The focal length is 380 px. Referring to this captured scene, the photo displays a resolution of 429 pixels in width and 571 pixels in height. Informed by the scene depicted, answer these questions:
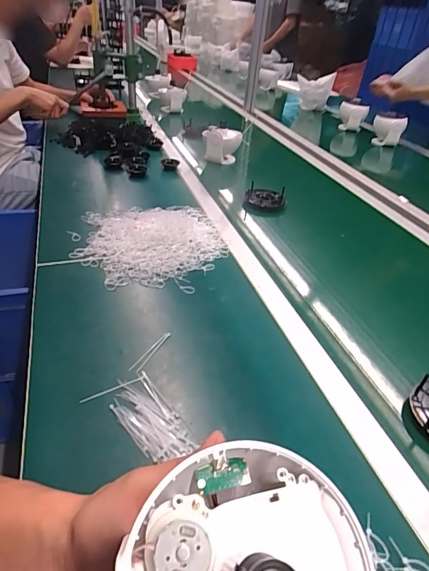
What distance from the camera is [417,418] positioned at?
0.447 metres

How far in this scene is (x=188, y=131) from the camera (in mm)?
1426

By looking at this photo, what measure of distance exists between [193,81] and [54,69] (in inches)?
34.02

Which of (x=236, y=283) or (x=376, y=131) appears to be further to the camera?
(x=376, y=131)

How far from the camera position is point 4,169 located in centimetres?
122.7

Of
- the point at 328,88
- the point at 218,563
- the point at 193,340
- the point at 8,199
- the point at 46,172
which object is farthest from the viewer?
the point at 328,88

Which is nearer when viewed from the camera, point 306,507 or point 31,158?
point 306,507

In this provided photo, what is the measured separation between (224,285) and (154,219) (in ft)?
0.737

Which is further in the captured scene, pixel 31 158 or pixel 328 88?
pixel 328 88

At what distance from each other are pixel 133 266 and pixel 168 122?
1183 millimetres

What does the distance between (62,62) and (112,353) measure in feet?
8.165

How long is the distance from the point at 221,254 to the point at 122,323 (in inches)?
9.66

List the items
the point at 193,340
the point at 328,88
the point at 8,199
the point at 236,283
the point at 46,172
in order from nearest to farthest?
1. the point at 193,340
2. the point at 236,283
3. the point at 46,172
4. the point at 8,199
5. the point at 328,88

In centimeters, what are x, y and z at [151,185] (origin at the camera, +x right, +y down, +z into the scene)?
(-16.3, -25.8, 97.8)

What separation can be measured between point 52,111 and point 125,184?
487mm

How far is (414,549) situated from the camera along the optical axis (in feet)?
1.113

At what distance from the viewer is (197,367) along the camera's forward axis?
49.9cm

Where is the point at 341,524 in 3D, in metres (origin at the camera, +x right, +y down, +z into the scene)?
(0.065, 0.123, 0.194)

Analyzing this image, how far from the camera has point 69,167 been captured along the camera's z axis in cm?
105.4

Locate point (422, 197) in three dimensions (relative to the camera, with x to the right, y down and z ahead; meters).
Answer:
(0.797, -0.337, 1.445)

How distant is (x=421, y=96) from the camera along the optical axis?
1.383 metres

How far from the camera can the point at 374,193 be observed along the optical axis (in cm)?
103.7

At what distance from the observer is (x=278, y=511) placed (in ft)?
0.646
